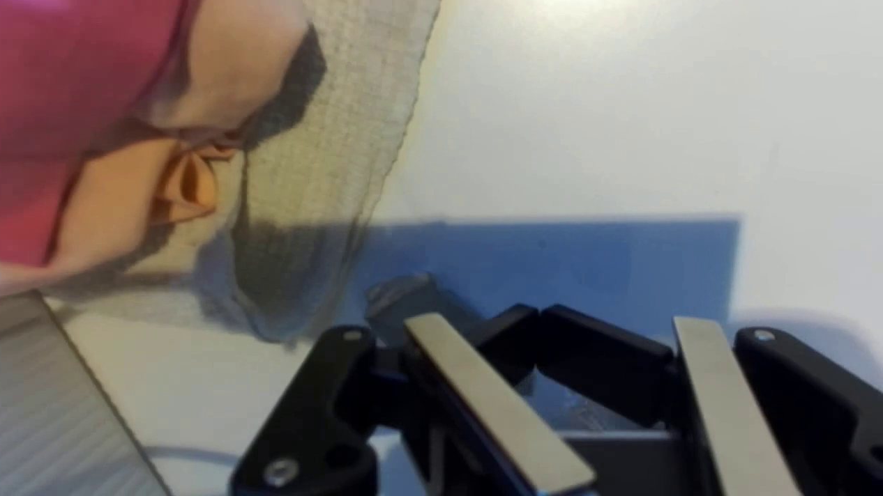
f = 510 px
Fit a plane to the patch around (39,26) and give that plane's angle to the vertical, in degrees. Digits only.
28
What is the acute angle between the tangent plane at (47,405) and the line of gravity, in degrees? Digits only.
2
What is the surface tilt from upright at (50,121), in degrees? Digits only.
14
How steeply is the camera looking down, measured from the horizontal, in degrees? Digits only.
71
